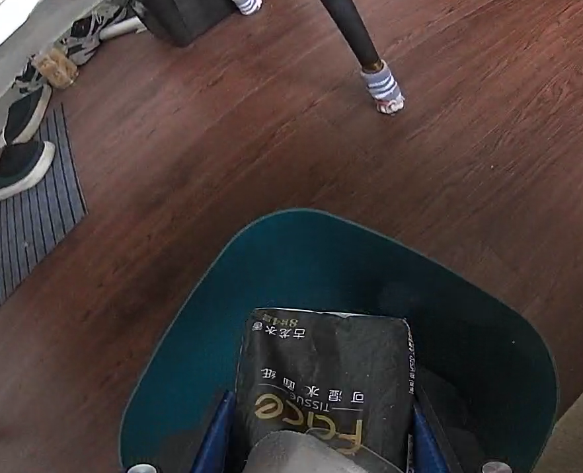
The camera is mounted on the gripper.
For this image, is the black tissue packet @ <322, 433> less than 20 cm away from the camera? yes
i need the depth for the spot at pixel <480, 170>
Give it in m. 0.538 m
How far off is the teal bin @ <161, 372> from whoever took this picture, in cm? 25.0 cm
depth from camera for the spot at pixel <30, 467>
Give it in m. 0.564 m
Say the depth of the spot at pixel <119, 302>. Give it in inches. 25.3 in
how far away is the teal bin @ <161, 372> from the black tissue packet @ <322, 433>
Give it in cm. 18.6 cm
